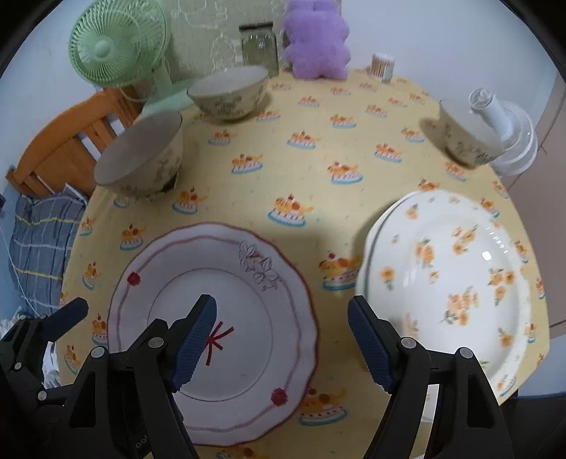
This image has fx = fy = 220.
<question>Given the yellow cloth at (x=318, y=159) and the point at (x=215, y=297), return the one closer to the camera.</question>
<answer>The point at (x=215, y=297)</answer>
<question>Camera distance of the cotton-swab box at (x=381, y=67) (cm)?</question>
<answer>33.7 cm</answer>
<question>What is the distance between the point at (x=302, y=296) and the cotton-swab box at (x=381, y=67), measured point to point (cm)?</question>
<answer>52.4 cm</answer>
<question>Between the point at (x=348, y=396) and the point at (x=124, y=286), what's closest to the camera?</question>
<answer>The point at (x=348, y=396)</answer>
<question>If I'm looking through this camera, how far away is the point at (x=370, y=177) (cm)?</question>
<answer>22.9 cm</answer>
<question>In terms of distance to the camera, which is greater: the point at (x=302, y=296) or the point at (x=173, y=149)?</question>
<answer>The point at (x=173, y=149)</answer>
